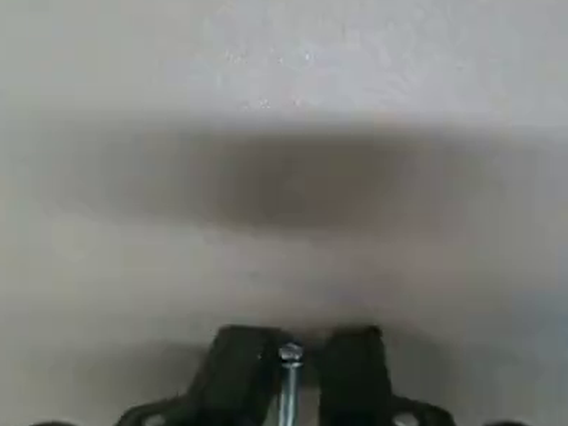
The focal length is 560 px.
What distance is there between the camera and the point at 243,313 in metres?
0.166

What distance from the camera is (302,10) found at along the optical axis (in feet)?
0.492

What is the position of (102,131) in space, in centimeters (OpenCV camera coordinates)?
(-5.1, -2.3, 16.2)

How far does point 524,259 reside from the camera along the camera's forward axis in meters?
0.155

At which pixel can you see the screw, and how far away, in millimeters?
(289, 393), 165 millimeters

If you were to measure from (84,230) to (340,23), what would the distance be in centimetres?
9.4

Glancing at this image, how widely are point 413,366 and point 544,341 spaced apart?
39 mm

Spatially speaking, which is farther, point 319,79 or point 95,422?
point 95,422

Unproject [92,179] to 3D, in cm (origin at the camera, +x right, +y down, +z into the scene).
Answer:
(-5.5, -1.0, 16.4)

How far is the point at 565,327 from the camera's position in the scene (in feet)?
0.514

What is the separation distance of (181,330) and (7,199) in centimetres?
6.3

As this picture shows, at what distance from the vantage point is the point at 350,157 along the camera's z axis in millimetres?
155

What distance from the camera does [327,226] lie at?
6.27 inches

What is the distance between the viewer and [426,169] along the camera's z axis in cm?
15.3

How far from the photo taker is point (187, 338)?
16.9 cm

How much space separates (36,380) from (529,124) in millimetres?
163
